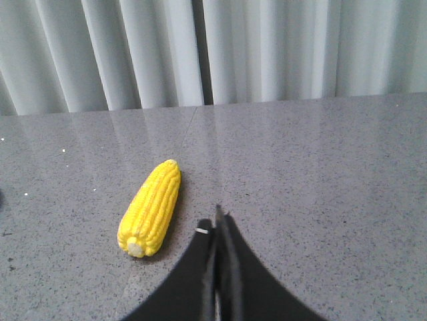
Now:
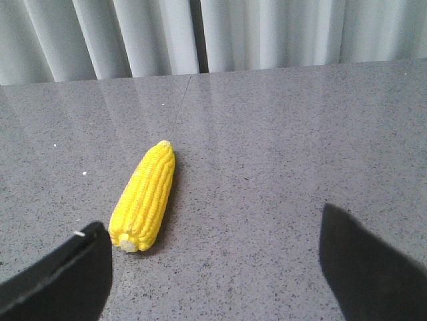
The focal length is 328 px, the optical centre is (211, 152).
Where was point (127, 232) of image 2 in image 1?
[135, 235]
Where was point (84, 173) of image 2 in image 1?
[94, 190]
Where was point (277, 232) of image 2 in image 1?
[277, 241]
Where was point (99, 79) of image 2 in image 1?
[110, 110]
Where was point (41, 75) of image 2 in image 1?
[57, 106]
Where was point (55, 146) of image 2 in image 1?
[67, 166]
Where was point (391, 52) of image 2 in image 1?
[383, 87]
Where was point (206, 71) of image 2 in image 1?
[211, 103]
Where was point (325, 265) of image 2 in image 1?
on the gripper
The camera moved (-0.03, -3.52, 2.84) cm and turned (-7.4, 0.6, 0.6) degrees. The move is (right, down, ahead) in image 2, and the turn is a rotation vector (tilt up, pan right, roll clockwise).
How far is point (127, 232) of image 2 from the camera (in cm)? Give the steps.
Same point in image 1: (135, 235)
Lens distortion: small
Without the rotation = (135, 235) rotated by (7.4, -0.6, -0.6) degrees = (134, 192)
Disparity in y = 192 - 232 = -40 px
Pixels from centre = 192 - 152 = 40 px
Depth = (focal length * move down - pixels from centre * move ahead) / disparity = (328 * (-3.52) - 40 * 2.84) / (-40) = (-1154.56 - 113.6) / (-40) = -1268.16 / (-40) = 31.7 cm
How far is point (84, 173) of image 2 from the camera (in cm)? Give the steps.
Same point in image 1: (94, 190)
Lens distortion: small
Without the rotation = (94, 190) rotated by (7.4, -0.6, -0.6) degrees = (91, 149)
Disparity in y = 149 - 173 = -24 px
Pixels from centre = 149 - 152 = -3 px
Depth = (focal length * move down - pixels from centre * move ahead) / disparity = (328 * (-3.52) - (-3) * 2.84) / (-24) = (-1154.56 - (-8.52)) / (-24) = -1146.04 / (-24) = 47.8 cm
